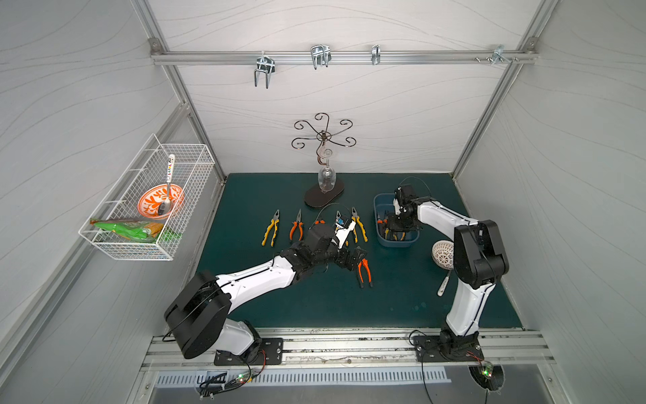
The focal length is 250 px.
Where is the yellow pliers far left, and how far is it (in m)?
(275, 222), 1.043 m
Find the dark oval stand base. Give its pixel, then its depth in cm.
(315, 198), 112.0 cm
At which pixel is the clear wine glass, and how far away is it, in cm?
(326, 178), 97.7 cm
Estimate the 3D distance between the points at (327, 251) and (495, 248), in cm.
40.3
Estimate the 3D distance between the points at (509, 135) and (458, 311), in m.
0.691
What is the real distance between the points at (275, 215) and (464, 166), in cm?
94.0
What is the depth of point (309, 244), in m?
0.640
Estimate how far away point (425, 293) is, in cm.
86.6
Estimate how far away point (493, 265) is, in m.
0.529
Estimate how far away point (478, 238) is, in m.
0.570
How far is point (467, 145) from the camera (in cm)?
113.2
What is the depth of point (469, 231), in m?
0.536
